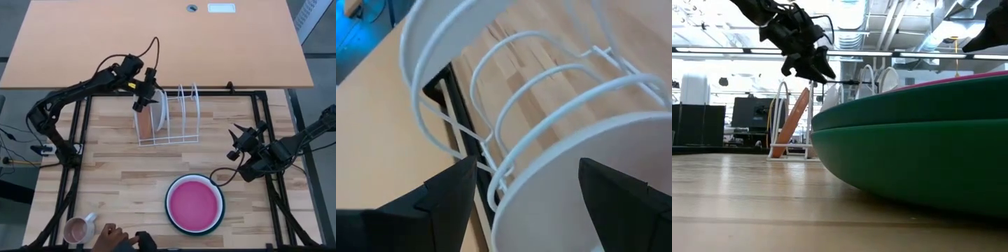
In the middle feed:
How much distance separates the camera from the white plate at x=625, y=151? 14.1 cm
Let me know the depth of the point at x=339, y=183. 65.4 cm
Determine whether the point at x=424, y=161 is positioned farther from the camera than the point at x=539, y=56. (Y/N) Y
Depth to the point at x=354, y=190, please. 59.9 cm
What's the range from the camera to the point at x=537, y=80? 36.5 cm
Estimate the distance from the camera to the point at x=516, y=130. 37.4 cm
